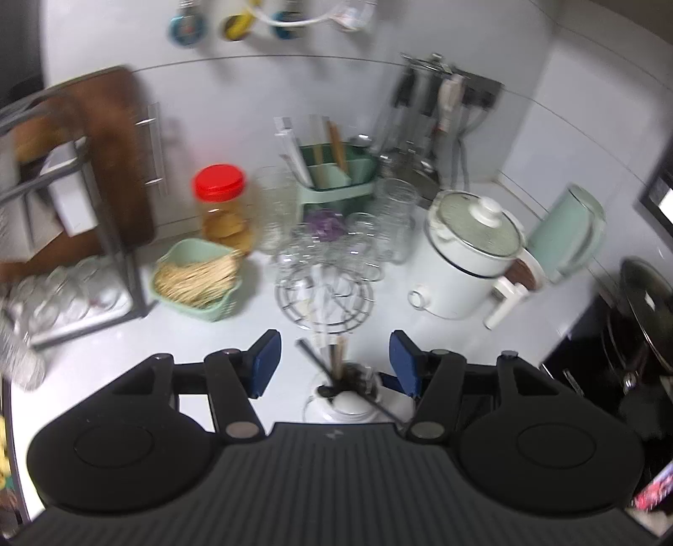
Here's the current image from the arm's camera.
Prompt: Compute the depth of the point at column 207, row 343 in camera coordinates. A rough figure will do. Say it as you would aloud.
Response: Four hundred fifty-six millimetres.

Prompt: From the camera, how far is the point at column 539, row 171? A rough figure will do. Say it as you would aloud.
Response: Eight hundred eighty-six millimetres.

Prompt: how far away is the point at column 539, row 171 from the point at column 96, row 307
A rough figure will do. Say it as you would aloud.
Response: One thousand two hundred sixty-nine millimetres.

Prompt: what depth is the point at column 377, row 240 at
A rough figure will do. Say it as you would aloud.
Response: Five hundred forty-two millimetres.

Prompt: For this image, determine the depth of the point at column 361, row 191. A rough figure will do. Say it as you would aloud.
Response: Five hundred eighty-six millimetres.

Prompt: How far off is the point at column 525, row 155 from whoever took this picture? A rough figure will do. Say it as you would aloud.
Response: Nine hundred thirteen millimetres.

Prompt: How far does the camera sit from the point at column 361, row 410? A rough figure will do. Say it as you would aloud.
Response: Three hundred six millimetres.

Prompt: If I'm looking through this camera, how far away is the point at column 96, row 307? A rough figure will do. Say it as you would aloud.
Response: Four hundred twenty-four millimetres.

